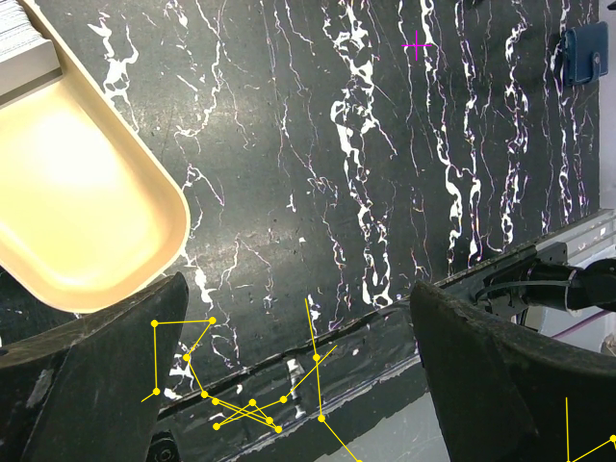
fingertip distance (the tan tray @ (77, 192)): 18.1 cm
